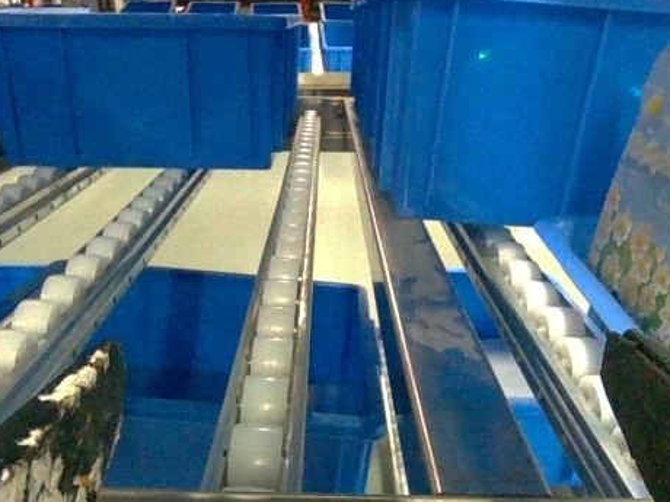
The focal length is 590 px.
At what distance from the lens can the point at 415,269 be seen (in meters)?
0.383

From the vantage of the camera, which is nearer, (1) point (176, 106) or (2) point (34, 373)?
(2) point (34, 373)

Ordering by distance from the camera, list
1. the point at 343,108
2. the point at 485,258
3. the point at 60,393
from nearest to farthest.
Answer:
the point at 60,393
the point at 485,258
the point at 343,108

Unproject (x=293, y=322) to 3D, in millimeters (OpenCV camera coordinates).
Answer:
(-25, 43, 355)

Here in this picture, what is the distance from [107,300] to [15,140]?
33.9 cm

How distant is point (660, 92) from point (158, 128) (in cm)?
50.3

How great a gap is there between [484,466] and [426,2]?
28.2 cm

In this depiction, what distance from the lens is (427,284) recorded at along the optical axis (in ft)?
1.205

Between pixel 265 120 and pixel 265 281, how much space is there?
29.4cm

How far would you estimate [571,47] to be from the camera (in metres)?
0.387

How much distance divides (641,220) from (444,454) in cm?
17.7

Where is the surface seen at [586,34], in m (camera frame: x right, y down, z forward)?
(0.166, -0.144, 0.384)

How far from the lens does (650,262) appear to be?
0.306 metres

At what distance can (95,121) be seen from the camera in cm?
64.6

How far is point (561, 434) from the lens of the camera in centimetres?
27.7

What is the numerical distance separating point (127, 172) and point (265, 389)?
1.478ft

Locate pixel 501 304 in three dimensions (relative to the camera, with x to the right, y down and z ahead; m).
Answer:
(0.113, 0.036, 0.403)

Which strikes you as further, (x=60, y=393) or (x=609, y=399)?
(x=609, y=399)

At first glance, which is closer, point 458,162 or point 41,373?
point 41,373

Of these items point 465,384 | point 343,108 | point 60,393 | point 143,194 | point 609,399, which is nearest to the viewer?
point 60,393

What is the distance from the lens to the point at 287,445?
0.269 metres

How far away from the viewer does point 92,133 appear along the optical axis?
0.651 meters

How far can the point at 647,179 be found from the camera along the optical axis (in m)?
0.322
